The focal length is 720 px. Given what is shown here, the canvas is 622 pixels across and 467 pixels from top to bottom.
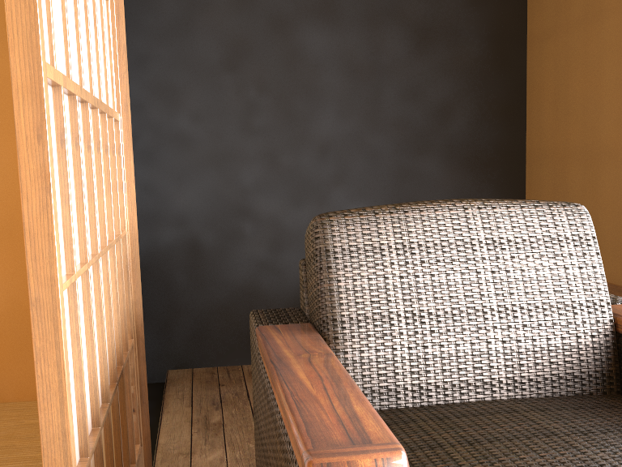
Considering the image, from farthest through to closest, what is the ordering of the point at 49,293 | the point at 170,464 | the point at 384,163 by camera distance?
the point at 384,163 → the point at 170,464 → the point at 49,293

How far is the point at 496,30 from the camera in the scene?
3162 mm

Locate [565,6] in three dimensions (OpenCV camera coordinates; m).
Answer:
(0.98, -0.88, 2.86)

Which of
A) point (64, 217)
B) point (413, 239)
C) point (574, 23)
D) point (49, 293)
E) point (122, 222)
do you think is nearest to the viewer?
point (49, 293)

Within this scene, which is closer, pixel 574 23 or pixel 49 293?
pixel 49 293

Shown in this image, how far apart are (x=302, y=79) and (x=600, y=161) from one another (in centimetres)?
121

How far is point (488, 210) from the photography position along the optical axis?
61.0 inches

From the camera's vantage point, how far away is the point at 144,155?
2.97 meters

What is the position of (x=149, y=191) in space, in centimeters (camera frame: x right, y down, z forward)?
(-68, -17, 299)

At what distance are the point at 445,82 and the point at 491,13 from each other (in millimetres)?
348

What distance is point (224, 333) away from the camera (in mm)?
3092

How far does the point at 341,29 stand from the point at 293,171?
0.62m

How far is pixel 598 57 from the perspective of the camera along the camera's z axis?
2.64 m

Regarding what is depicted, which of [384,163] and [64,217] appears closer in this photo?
[64,217]

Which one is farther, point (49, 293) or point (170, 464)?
point (170, 464)

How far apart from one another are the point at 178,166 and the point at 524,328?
1.88 m

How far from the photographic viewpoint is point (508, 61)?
3.18 metres

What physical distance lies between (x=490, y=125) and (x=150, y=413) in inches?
74.0

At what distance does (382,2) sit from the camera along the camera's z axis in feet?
10.1

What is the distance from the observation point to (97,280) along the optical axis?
1.35m

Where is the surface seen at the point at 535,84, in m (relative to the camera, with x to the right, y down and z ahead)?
(0.95, -0.63, 3.12)

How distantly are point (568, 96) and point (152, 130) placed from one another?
1.66 meters

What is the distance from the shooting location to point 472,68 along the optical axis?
10.4 ft
